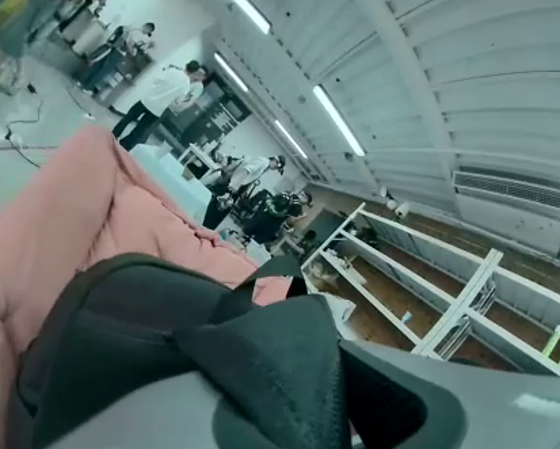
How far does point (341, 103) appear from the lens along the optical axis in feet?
9.776

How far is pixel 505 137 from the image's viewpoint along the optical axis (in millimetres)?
1091

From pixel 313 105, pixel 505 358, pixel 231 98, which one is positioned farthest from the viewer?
pixel 231 98

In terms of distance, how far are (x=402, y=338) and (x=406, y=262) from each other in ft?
3.410

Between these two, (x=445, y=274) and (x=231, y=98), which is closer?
(x=445, y=274)

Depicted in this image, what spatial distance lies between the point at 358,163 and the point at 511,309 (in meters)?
3.509

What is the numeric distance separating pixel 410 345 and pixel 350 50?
342.8 cm

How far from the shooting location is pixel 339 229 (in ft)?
9.467

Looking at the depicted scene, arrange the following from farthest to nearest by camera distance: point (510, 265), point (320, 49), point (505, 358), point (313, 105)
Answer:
point (313, 105)
point (320, 49)
point (510, 265)
point (505, 358)

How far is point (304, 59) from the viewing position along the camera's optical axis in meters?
2.765

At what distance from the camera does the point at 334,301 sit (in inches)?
81.23

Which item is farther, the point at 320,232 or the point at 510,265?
the point at 320,232

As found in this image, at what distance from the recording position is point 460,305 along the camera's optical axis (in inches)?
42.02

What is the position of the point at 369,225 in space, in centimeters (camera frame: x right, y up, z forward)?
(135.3, -1.0, 291.9)

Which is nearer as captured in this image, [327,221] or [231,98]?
[327,221]

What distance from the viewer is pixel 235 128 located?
4.899 meters

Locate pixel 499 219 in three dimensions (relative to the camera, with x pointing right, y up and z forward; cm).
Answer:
(224.1, 10.3, 137.5)

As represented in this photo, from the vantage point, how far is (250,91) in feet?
14.916

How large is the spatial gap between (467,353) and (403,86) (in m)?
2.843

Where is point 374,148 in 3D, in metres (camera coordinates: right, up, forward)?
(1.572, 1.343, 3.166)

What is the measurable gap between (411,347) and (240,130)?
5385mm

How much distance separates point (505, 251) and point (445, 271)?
754 mm

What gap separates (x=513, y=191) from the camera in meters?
1.107
